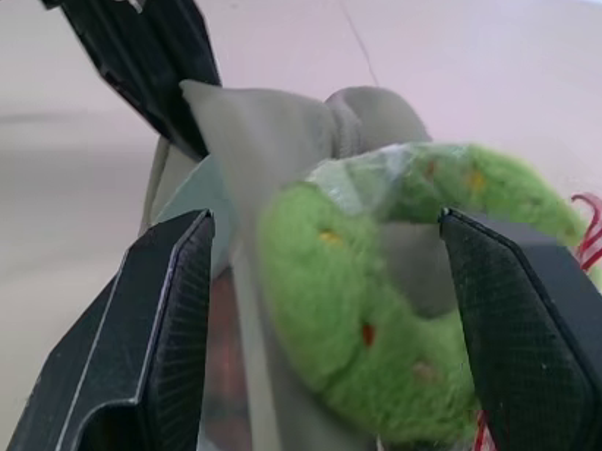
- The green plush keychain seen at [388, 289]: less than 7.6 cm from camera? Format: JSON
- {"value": false}
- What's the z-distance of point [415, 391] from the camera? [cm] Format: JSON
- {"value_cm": 10.0}
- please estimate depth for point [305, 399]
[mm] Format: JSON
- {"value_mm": 103}
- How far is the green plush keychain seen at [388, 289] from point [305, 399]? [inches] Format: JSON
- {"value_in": 0.9}
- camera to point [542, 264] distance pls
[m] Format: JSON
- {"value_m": 0.077}
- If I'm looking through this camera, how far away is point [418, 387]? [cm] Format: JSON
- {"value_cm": 10.1}
